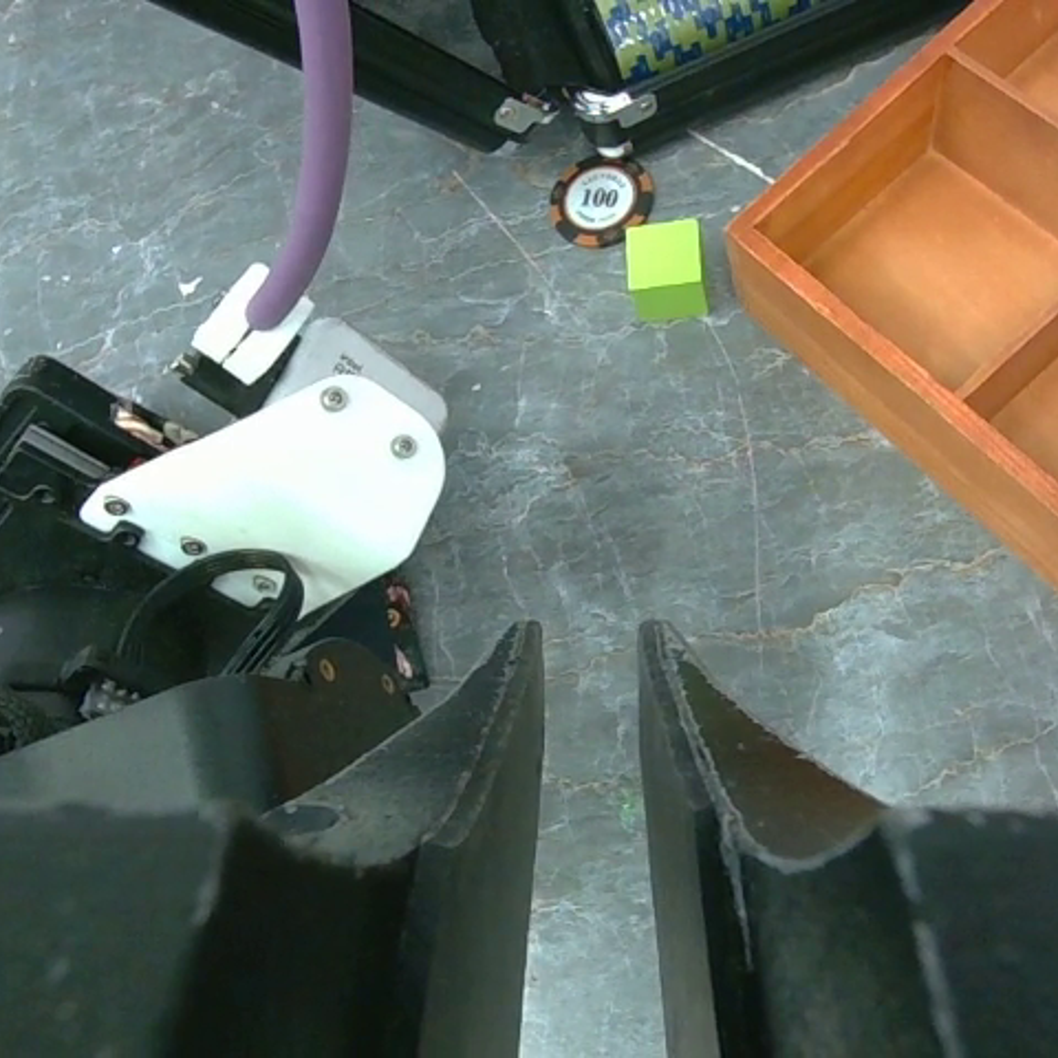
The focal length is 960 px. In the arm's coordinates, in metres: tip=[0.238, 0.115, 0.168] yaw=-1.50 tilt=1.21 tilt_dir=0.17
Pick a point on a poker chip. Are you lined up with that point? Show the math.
Poker chip: at (607, 188)
Spot straight below the gripper: (715, 736)
Gap right in the picture ≈ -0.033 m
Gap up in the picture ≈ 0.203 m
Picture right, in the arm's axes = (cos(yaw), sin(yaw)) = (cos(-1.50), sin(-1.50)) = (0.071, -0.997)
Picture up, in the arm's axes = (-sin(yaw), cos(yaw)) = (0.997, 0.071)
Move = gap right × picture right + gap up × picture up = -0.033 × (0.071, -0.997) + 0.203 × (0.997, 0.071) = (0.200, 0.047) m
Goal = tip + move = (0.238, 0.115) + (0.200, 0.047) = (0.438, 0.162) m
Length of the move = √(0.200² + 0.047²) = 0.205 m
Lined up (within 0.02 m)? 0.205 ≥ 0.02, so no
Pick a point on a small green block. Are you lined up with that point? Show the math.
Small green block: at (660, 243)
Spot straight below the gripper: (715, 736)
Gap right in the picture ≈ -0.010 m
Gap up in the picture ≈ 0.161 m
Picture right, in the arm's axes = (cos(yaw), sin(yaw)) = (cos(-1.50), sin(-1.50)) = (0.071, -0.997)
Picture up, in the arm's axes = (-sin(yaw), cos(yaw)) = (0.997, 0.071)
Move = gap right × picture right + gap up × picture up = -0.010 × (0.071, -0.997) + 0.161 × (0.997, 0.071) = (0.160, 0.021) m
Goal = tip + move = (0.238, 0.115) + (0.160, 0.021) = (0.398, 0.136) m
Length of the move = √(0.160² + 0.021²) = 0.161 m
Lined up (within 0.02 m)? 0.161 ≥ 0.02, so no
